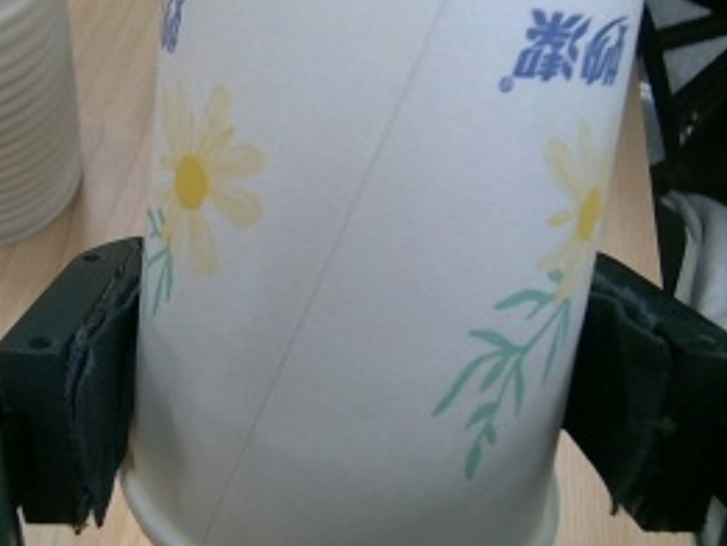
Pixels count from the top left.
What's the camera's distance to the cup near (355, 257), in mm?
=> 64 millimetres
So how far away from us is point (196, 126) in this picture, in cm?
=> 6.4 centimetres
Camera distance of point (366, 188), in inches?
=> 2.4 inches
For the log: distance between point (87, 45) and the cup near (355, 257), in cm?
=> 23.8 centimetres
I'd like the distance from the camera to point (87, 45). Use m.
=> 0.246 metres
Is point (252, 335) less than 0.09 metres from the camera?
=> yes
